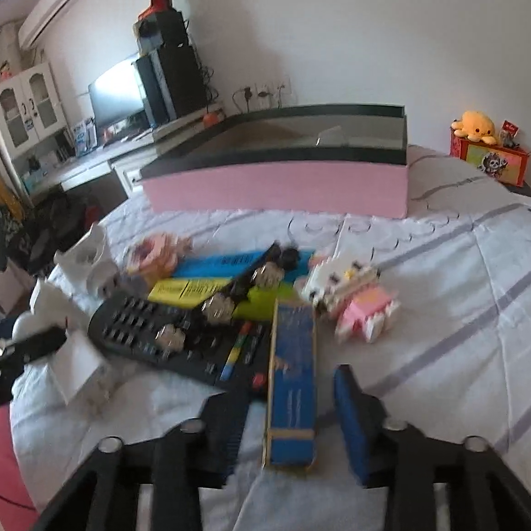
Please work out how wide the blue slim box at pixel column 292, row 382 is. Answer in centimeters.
1.8 cm
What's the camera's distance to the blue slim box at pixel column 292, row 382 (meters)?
0.107 m
